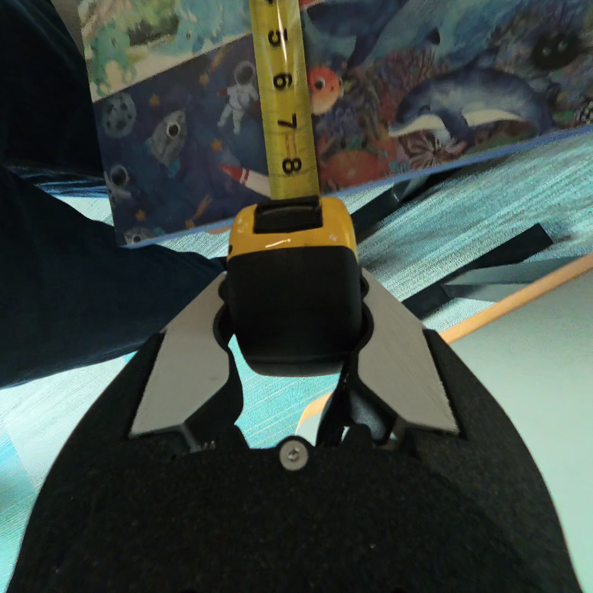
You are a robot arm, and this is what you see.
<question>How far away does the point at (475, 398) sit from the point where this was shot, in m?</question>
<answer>Roughly 0.067 m</answer>
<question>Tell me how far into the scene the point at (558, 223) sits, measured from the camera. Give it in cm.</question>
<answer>Roughly 73.7 cm</answer>
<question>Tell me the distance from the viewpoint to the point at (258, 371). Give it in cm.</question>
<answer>Roughly 10.0 cm</answer>
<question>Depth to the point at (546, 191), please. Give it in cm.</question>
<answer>Roughly 73.8 cm</answer>
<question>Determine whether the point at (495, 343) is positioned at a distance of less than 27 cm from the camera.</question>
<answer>Yes</answer>
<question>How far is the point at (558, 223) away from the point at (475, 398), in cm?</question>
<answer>Roughly 101.9 cm</answer>
